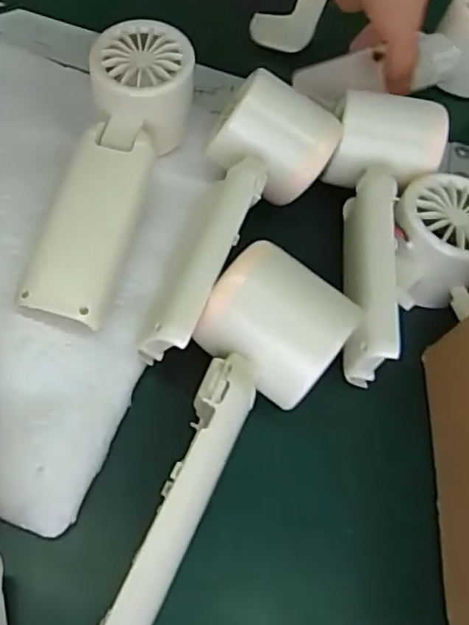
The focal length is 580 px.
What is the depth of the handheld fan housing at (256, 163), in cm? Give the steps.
Edge pixels: (302, 95), (142, 359)
Actual size ≈ 14.9 cm
Size in pixels = √((302 − 142)² + (359 − 95)²) = 309 px
Distance = focal length × actual size / size in pixels = 580 × 14.9 / 309 = 28.0 cm
